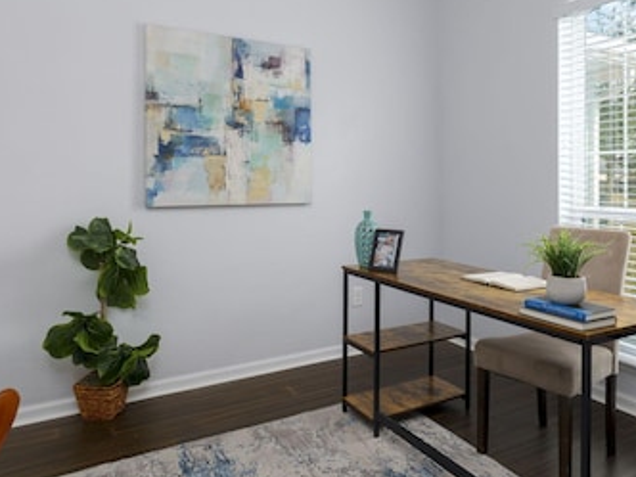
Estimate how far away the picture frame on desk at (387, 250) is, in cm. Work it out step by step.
Opposite edges: (389, 228), (381, 272)
Actual size ≈ 21.2 cm
Size in the image = √((389 - 381)² + (272 - 228)²) = 45 px
Focal length ≈ 540 px
Depth = focal length × actual size / size in the image = 540 × 21.2 / 45 = 254.4 cm
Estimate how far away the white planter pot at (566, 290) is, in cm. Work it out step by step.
Opposite edges: (545, 290), (587, 290)
Actual size ≈ 13.7 cm
Size in the image = 587 - 545 = 42 px
Depth = focal length × actual size / size in the image = 540 × 13.7 / 42 = 176.1 cm
